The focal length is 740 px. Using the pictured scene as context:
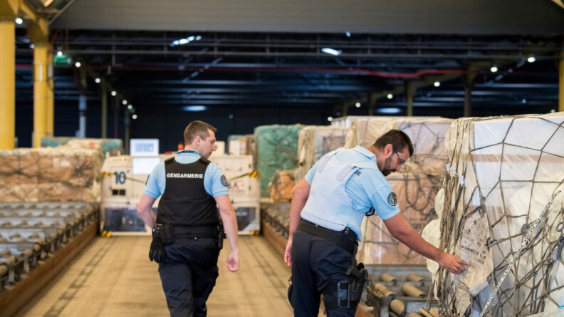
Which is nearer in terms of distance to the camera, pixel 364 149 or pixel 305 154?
pixel 364 149

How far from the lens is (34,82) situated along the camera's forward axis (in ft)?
71.7

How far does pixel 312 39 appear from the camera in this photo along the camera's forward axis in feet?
75.8

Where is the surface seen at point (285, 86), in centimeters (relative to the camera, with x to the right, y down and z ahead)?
(18, -334, 3416)

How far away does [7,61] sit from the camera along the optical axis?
58.0 ft

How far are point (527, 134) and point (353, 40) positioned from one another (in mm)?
19314

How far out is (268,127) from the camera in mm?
18125

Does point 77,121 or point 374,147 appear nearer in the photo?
point 374,147

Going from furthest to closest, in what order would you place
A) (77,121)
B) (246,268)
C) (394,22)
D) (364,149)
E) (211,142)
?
(77,121) > (394,22) > (246,268) > (211,142) > (364,149)

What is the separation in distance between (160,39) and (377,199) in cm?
1937

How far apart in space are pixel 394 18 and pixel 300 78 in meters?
12.8

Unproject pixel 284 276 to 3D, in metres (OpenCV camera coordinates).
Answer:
(0.03, 1.54, 9.66)

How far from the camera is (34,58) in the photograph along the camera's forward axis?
21688mm

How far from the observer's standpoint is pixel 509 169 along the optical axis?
13.8 feet

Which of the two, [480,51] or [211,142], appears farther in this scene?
[480,51]

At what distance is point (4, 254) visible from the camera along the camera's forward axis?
26.2 feet

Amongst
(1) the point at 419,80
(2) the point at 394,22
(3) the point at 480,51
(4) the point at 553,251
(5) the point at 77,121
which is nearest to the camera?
(4) the point at 553,251

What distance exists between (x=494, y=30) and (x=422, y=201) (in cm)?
1496

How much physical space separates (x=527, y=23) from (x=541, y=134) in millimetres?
18301

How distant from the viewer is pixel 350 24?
67.7 feet

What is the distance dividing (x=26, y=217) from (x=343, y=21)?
11.8 metres

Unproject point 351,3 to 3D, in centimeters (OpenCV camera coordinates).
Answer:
(191, -426, 2027)

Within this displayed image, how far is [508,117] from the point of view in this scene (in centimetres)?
428
